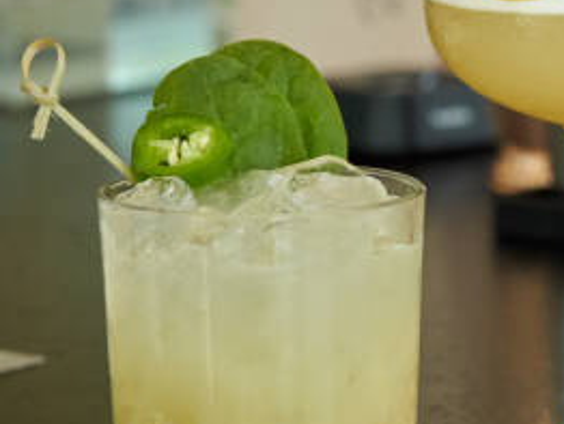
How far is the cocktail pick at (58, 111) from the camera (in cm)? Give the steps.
Opposite edges: (47, 38), (125, 179)
Physical span ≈ 4.3 cm
Apparent span = sqrt((125 - 47)^2 + (179 - 38)^2) = 161 px
Focal length ≈ 3090 px
Distance = focal length * physical span / apparent span = 3090 * 4.3 / 161 = 82.5 cm
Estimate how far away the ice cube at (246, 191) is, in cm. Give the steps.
Opposite edges: (197, 198), (291, 187)
Physical span ≈ 2.5 cm
Apparent span = sqrt((291 - 197)^2 + (198 - 187)^2) = 95 px
Distance = focal length * physical span / apparent span = 3090 * 2.5 / 95 = 81.3 cm
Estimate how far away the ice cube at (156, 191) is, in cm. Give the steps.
Opposite edges: (118, 194), (195, 194)
Physical span ≈ 2.0 cm
Apparent span = 195 - 118 = 77 px
Distance = focal length * physical span / apparent span = 3090 * 2.0 / 77 = 80.3 cm
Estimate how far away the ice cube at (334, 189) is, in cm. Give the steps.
Opposite edges: (292, 188), (388, 191)
Physical span ≈ 2.5 cm
Apparent span = sqrt((388 - 292)^2 + (191 - 188)^2) = 96 px
Distance = focal length * physical span / apparent span = 3090 * 2.5 / 96 = 80.5 cm
